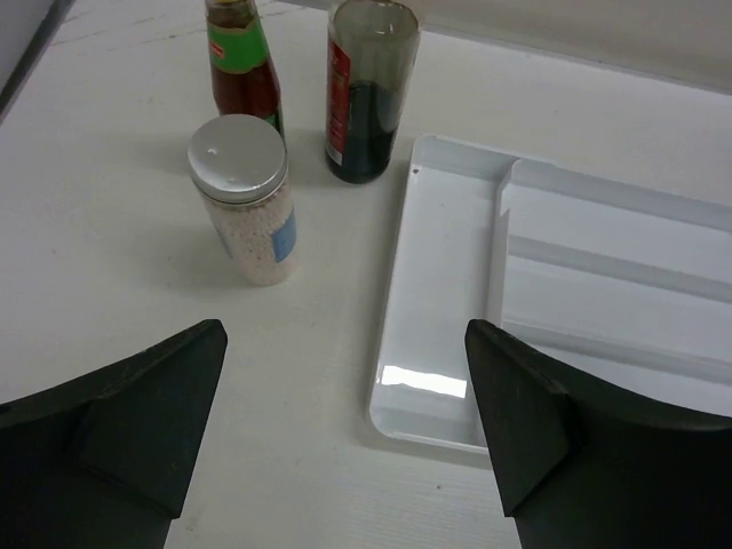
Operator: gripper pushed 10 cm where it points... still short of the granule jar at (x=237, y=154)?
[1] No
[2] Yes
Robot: [2]
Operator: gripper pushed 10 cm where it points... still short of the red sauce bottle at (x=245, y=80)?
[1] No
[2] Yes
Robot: [2]
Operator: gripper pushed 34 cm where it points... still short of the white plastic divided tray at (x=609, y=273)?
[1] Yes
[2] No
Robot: [2]
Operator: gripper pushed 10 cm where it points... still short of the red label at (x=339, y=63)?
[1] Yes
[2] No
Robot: [1]
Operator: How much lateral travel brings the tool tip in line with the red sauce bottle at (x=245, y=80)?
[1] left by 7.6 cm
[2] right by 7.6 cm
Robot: [1]
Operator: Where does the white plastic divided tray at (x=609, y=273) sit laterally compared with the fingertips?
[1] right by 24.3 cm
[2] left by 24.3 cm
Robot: [1]
